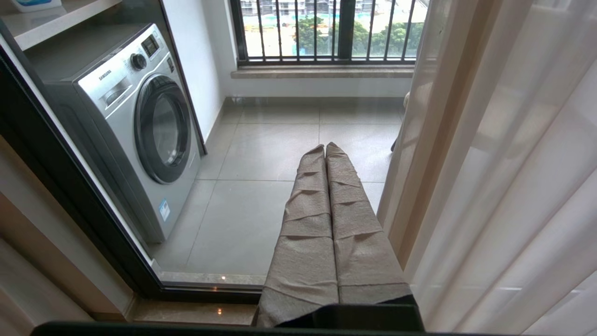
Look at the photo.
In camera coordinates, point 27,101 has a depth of 61.4 cm.
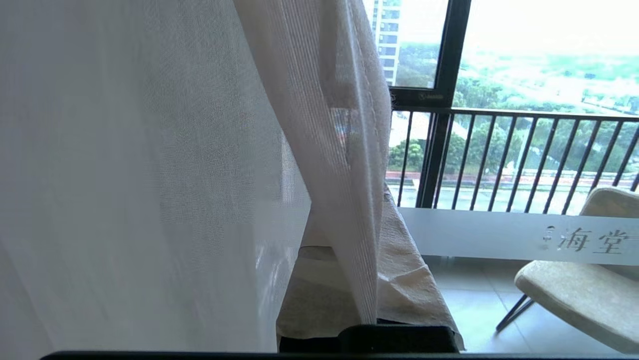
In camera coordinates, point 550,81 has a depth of 175.6 cm.
